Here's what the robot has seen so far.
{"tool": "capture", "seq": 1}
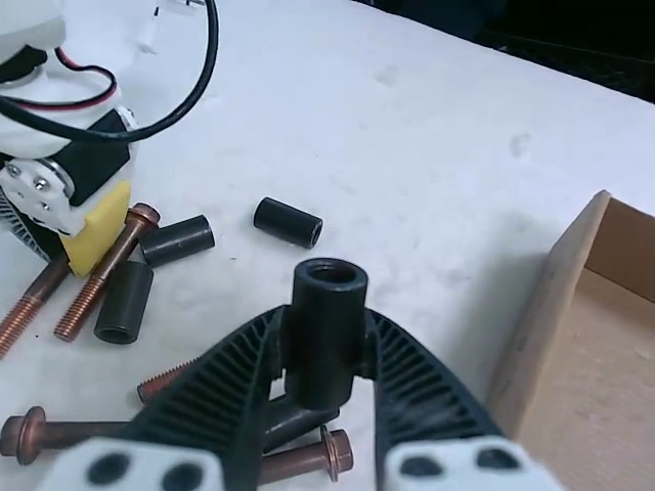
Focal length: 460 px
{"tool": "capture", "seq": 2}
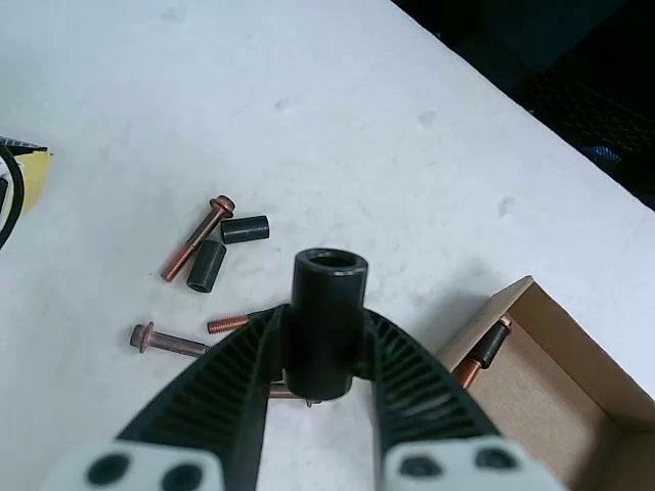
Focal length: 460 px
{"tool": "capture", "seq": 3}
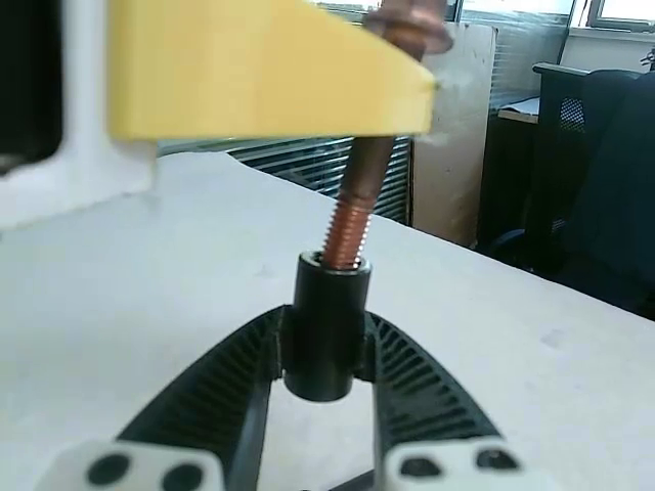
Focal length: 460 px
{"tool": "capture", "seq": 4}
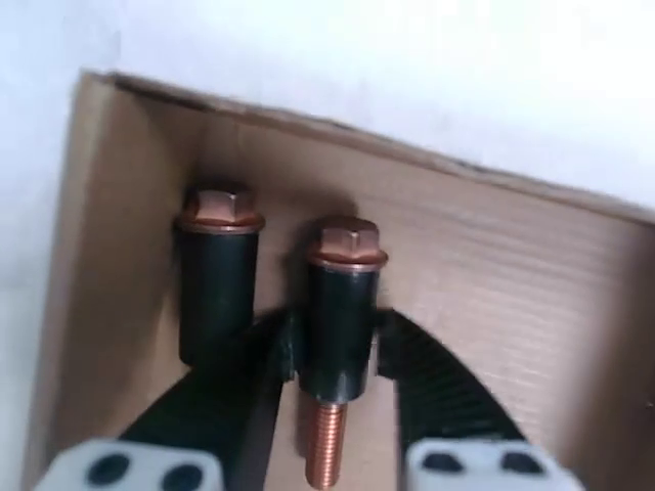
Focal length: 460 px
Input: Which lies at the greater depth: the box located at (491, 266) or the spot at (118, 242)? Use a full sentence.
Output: Of the box located at (491, 266) and the spot at (118, 242), the more distant from the viewpoint is the box located at (491, 266).
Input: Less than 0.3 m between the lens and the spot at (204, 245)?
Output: yes
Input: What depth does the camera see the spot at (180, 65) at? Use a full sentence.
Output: In camera coordinates, the spot at (180, 65) has a depth of 0.111 m.
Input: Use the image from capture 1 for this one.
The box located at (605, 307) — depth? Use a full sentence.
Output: The box located at (605, 307) lies at roughly 0.251 m from the camera.
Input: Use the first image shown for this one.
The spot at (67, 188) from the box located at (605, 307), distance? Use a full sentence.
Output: The straight-line distance between the spot at (67, 188) and the box located at (605, 307) is 0.266 m.
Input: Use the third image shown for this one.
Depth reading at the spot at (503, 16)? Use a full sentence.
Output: The spot at (503, 16) appears at a camera distance of 1.943 m.
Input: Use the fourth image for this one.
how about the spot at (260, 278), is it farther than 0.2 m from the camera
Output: no
